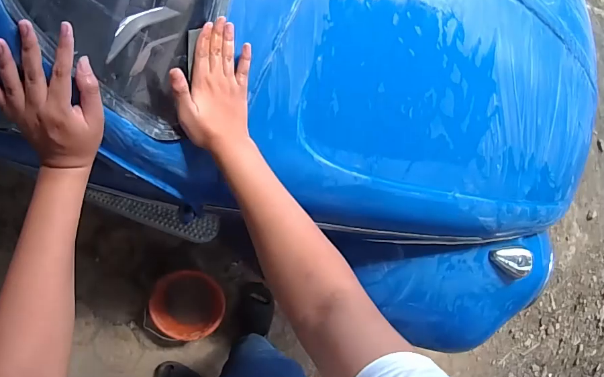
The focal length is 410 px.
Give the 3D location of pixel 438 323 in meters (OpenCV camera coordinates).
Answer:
(0.315, 0.298, 0.856)

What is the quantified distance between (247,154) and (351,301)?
228 mm

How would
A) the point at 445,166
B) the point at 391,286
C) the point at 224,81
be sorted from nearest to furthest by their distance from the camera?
the point at 224,81
the point at 445,166
the point at 391,286

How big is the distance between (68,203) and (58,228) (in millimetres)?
30

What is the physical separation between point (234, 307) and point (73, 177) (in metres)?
1.132

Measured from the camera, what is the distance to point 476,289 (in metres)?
0.848

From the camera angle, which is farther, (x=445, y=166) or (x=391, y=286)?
(x=391, y=286)

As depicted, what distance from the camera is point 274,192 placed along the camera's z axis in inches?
19.65

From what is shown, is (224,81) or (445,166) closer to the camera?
(224,81)

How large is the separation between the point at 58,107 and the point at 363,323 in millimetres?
360

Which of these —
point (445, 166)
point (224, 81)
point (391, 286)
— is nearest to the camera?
point (224, 81)

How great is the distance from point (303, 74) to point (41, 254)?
16.98 inches

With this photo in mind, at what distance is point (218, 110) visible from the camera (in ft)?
1.719

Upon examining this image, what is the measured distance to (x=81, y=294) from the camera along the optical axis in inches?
53.90

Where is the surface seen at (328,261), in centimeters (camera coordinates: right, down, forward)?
(3.1, 8.2, 45.9)

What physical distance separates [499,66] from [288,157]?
1.436ft

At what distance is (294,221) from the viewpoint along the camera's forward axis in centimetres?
48.0

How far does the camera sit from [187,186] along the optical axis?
0.607m

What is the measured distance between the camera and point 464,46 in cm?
65.7

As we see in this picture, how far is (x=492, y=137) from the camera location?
69.8cm

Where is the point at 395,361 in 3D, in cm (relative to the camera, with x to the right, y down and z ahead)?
(8.6, 14.8, 33.0)

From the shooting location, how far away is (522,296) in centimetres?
95.3
